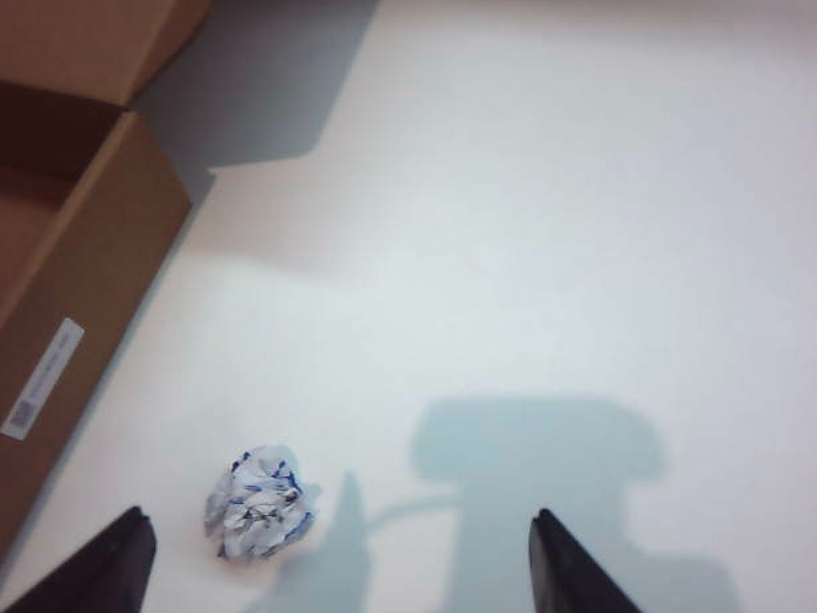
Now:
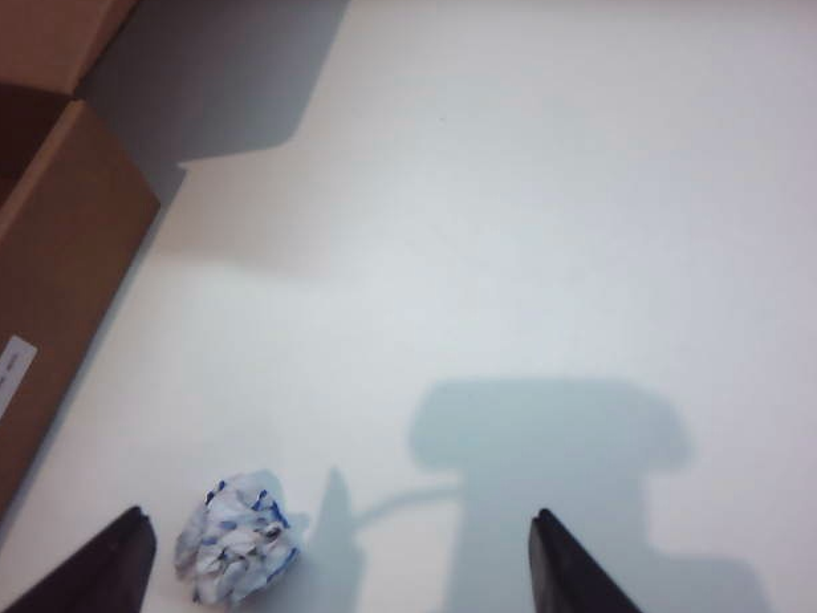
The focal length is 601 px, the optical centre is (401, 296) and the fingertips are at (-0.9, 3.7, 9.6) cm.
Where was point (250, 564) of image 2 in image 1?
[270, 523]
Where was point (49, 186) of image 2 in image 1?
[104, 187]
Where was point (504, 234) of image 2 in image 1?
[504, 244]
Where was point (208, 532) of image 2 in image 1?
[236, 493]
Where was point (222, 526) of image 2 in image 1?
[248, 488]
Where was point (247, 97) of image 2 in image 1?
[273, 109]
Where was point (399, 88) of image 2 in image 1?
[414, 103]
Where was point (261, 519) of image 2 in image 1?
[280, 485]
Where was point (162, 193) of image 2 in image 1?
[194, 194]
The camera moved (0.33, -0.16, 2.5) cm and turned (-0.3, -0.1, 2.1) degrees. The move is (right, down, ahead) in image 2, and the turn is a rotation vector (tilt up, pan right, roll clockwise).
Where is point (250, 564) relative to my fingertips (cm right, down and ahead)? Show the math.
In image 1: (270, 523)
Lens distortion: small
Corrected for the turn = (270, 523) rotated by (0.3, 0.1, -2.1) degrees = (280, 524)
Disparity in y = 524 - 564 = -40 px
Pixels from centre = 524 - 296 = 228 px
Depth = (focal length × move down - pixels from centre × move ahead) / disparity = (601 × (-0.16) - 228 × 2.5) / (-40) = (-96.16 - 570) / (-40) = -666.16 / (-40) = 16.7 cm
Right of the camera = (x - centre x) × depth / focal length = (250 - 401) × 16.7 / 601 = -4.2 cm
Down from the camera = (y - centre y) × depth / focal length = (564 - 296) × 16.7 / 601 = 7.4 cm
Offset = (right, down, depth) - fingertips = (-4.2, 7.4, 16.7) - (-0.9, 3.7, 9.6) = (-3.3, 3.7, 7.1) cm
Would closing now pinch that exact spot? no
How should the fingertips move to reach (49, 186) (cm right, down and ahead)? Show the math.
In image 1: (104, 187)
Lens distortion: small
Corrected for the turn = (104, 187) rotated by (0.3, 0.1, -2.1) degrees = (101, 195)
Disparity in x = 101 - 49 = 52 px
Pixels from centre = 101 - 401 = -300 px
Depth = (focal length × move right - pixels from centre × move ahead) / disparity = (601 × 0.33 - (-300) × 2.5) / 52 = (198.33 - (-750)) / 52 = 948.33 / 52 = 18.2 cm
Right of the camera = (x - centre x) × depth / focal length = (49 - 401) × 18.2 / 601 = -10.7 cm
Down from the camera = (y - centre y) × depth / focal length = (186 - 296) × 18.2 / 601 = -3.3 cm
Offset = (right, down, depth) - fingertips = (-10.7, -3.3, 18.2) - (-0.9, 3.7, 9.6) = (-9.8, -7.0, 8.6) cm
Would closing now pinch that exact spot? no
